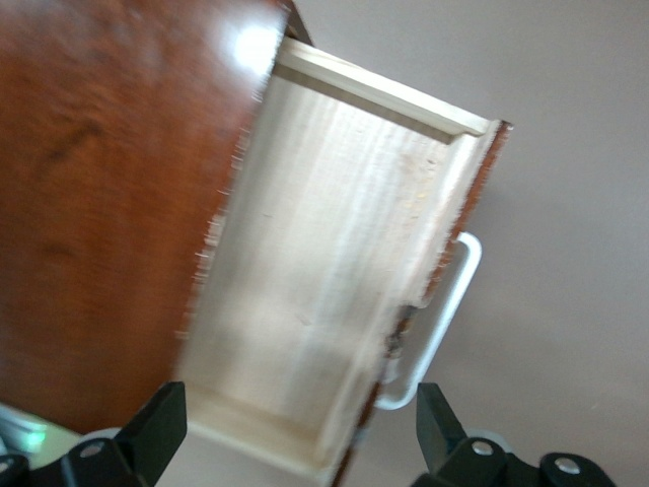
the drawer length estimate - 31.6 cm
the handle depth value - 32.2 cm
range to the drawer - 33.7 cm
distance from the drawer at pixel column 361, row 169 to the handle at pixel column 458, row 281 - 12.4 cm
